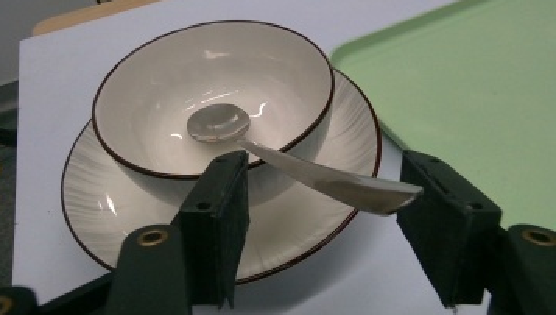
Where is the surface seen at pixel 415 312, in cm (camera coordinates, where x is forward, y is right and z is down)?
(15.6, 6.5, 7.3)

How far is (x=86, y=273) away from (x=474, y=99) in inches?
10.85

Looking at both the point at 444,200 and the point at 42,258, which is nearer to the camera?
the point at 444,200

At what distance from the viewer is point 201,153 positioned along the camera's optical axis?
0.618 ft

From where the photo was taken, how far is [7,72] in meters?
1.223

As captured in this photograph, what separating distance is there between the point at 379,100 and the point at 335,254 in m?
0.127

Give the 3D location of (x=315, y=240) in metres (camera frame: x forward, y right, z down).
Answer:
(0.163, 0.018, 0.040)

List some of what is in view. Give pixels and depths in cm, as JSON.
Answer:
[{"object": "single cream bowl", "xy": [212, 99], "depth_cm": 20.6}]

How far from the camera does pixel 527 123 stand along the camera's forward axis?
0.220m

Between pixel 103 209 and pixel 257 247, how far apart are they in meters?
0.087

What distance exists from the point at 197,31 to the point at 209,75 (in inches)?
1.03

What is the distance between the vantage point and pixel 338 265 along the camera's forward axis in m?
0.174

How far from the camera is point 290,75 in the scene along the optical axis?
197mm

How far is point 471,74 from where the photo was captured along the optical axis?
0.258m

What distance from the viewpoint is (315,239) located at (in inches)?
6.48

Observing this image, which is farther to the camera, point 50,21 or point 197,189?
point 50,21

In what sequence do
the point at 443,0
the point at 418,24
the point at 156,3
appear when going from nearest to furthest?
the point at 418,24 → the point at 443,0 → the point at 156,3

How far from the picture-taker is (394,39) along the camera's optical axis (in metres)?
0.299
